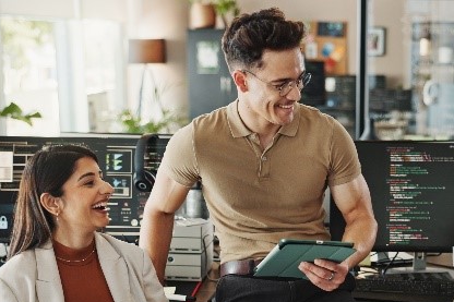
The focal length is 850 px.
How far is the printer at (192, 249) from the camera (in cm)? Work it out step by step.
Opposite edges: (189, 218), (189, 281)
Actual size ≈ 22.6 cm
Size in pixels = 281 − 218 = 63 px
Depth = focal length × actual size ÷ size in pixels = 850 × 22.6 ÷ 63 = 304.9 cm
